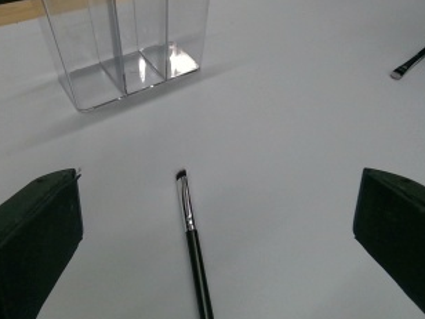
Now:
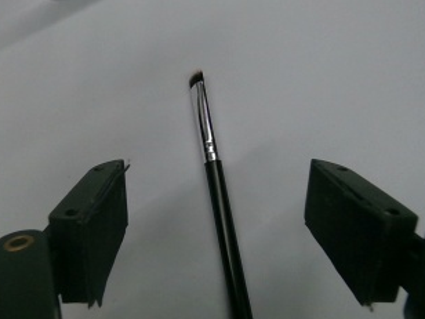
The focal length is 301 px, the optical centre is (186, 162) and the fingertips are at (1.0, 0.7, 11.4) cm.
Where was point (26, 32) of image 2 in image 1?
[59, 133]
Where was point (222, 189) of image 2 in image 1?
[198, 250]
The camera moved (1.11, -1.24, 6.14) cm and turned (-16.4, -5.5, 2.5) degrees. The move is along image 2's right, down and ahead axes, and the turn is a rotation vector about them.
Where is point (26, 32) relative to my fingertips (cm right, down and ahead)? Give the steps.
Same point in image 1: (59, 133)
Lens distortion: small
With the camera's turn undone = (59, 133) rotated by (16.4, 5.5, -2.5) degrees = (82, 49)
Shift in x = 82 - 26 = 56 px
Pixels from centre = 82 - 186 = -104 px
Depth = (focal length * move right - pixels from centre * move ahead) / shift = (301 * 1.11 - (-104) * 6.14) / 56 = (334.11 - (-638.56)) / 56 = 972.67 / 56 = 17.4 cm
Right of the camera ~ -9.4 cm
Down from the camera ~ -7.6 cm
From the fingertips = (right, down, depth) - fingertips = (-9.4, -7.6, 17.4) - (1.0, 0.7, 11.4) = (-10.4, -8.3, 6.0) cm
If I closed now, would that point be between the fingertips? no
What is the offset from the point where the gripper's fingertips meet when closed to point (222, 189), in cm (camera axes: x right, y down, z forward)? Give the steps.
Same point in image 1: (198, 250)
Lens distortion: small
With the camera's turn undone = (198, 250) rotated by (16.4, 5.5, -2.5) degrees = (228, 161)
Shift in y = 161 - 189 = -28 px
Pixels from centre = 161 - 162 = -1 px
Depth = (focal length * move down - pixels from centre * move ahead) / shift = (301 * (-1.24) - (-1) * 6.14) / (-28) = (-373.24 - (-6.14)) / (-28) = -367.1 / (-28) = 13.1 cm
Right of the camera = (x - centre x) * depth / focal length = (222 - 186) * 13.1 / 301 = 1.6 cm
Down from the camera = (y - centre y) * depth / focal length = (189 - 162) * 13.1 / 301 = 1.2 cm
From the fingertips = (right, down, depth) - fingertips = (1.6, 1.2, 13.1) - (1.0, 0.7, 11.4) = (0.6, 0.5, 1.7) cm
If I closed now, would that point be between the fingertips? no
